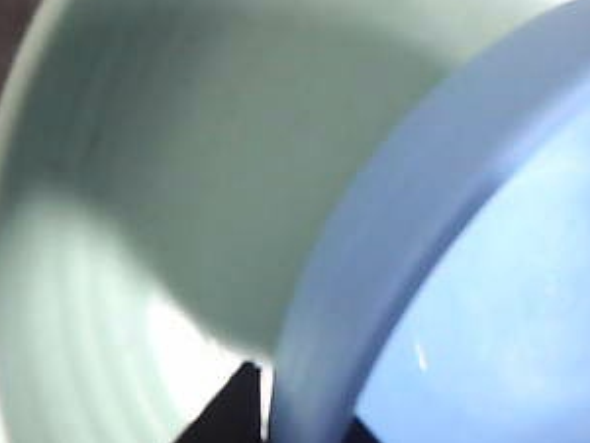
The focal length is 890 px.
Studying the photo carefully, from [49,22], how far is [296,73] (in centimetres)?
5.0

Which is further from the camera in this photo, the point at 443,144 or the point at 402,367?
the point at 402,367

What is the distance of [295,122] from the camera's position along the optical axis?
16.6cm

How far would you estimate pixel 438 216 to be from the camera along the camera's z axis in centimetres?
7.6

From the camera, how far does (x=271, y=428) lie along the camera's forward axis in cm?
10.6

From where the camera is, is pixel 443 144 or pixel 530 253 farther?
pixel 530 253

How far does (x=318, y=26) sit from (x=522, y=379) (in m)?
0.074

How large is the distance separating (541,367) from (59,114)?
9.6 cm

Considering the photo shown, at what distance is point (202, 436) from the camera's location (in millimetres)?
100

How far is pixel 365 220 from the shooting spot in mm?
97

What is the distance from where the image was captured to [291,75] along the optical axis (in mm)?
164

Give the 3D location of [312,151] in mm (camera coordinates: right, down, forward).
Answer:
(3, -13, 169)

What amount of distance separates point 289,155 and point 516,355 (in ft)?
0.180

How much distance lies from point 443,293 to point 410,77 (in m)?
0.043

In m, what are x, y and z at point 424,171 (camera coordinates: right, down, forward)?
(0.013, -0.005, 0.088)

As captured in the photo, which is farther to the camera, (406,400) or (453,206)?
(406,400)

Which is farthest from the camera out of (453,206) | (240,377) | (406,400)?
(406,400)

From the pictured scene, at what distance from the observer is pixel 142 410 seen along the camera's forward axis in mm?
170

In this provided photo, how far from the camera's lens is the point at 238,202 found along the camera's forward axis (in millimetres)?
167

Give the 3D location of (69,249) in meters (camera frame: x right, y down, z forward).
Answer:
(-0.038, 0.005, 0.151)

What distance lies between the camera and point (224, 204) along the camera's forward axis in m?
0.166

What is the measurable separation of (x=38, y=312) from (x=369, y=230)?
7.7 centimetres

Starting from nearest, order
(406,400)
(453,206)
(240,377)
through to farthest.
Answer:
(453,206) < (240,377) < (406,400)
